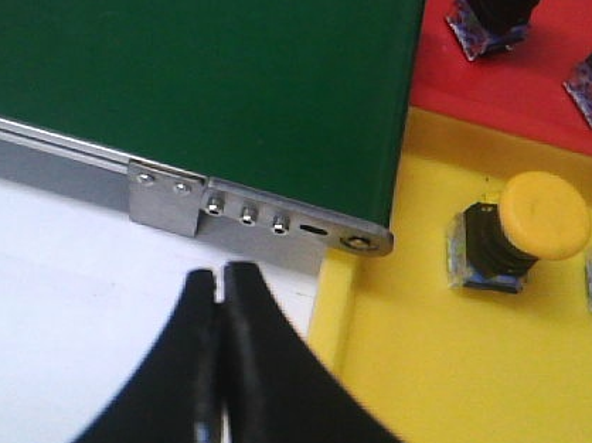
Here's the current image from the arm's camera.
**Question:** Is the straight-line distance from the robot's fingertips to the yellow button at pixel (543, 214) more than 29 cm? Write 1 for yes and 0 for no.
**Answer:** 0

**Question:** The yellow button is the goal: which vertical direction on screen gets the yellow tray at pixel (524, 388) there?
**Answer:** up

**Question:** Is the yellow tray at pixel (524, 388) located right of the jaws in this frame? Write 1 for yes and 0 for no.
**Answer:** 1

